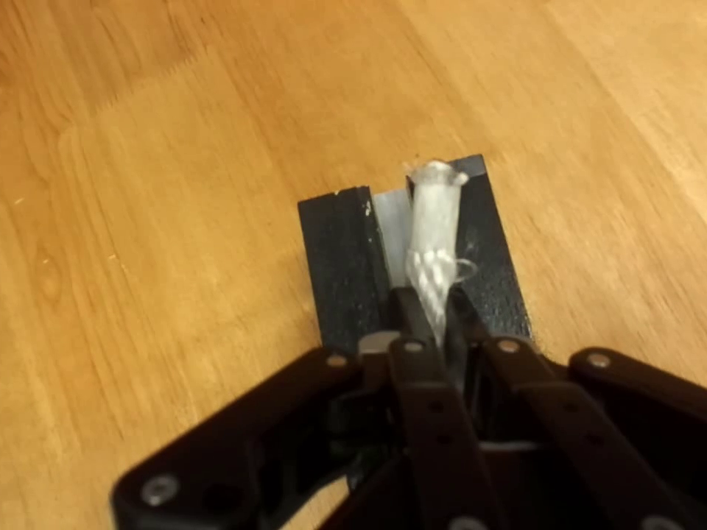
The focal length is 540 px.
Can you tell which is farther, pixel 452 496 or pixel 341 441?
pixel 341 441

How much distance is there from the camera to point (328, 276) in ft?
0.608

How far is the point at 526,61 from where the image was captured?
0.259 metres

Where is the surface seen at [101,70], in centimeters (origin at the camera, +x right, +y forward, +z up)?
(-13.7, 29.0, 10.6)

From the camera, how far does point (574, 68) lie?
0.255 metres

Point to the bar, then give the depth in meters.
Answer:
(340, 250), 0.187 meters

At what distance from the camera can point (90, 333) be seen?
0.831ft

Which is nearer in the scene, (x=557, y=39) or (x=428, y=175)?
(x=428, y=175)

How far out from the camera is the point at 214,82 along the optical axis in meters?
0.278

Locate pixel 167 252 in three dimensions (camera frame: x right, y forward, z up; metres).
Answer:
(-0.090, 0.259, 0.006)

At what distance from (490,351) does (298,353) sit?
12.6cm

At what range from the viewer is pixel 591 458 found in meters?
0.085

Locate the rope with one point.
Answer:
(436, 213)

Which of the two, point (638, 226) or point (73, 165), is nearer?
point (638, 226)

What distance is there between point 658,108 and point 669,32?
39mm

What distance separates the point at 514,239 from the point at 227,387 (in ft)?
0.468

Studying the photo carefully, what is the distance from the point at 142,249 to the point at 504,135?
0.591ft

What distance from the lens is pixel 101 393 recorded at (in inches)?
9.65

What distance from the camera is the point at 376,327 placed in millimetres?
179
